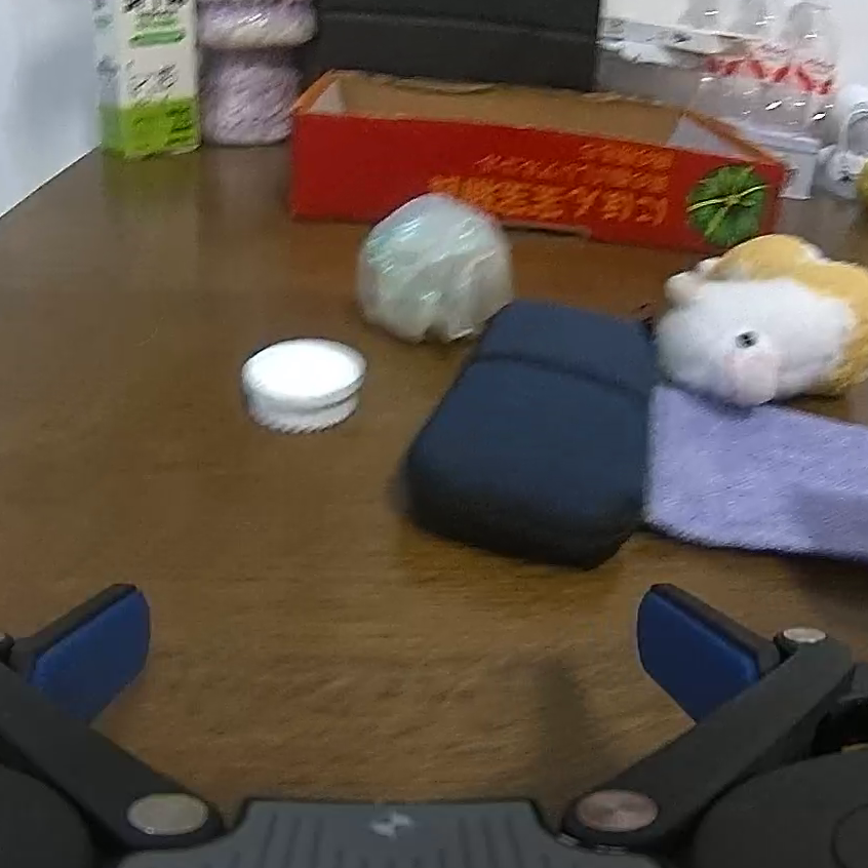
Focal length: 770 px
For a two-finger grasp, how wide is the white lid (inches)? 1.7 inches
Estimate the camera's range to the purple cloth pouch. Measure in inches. 9.7 inches
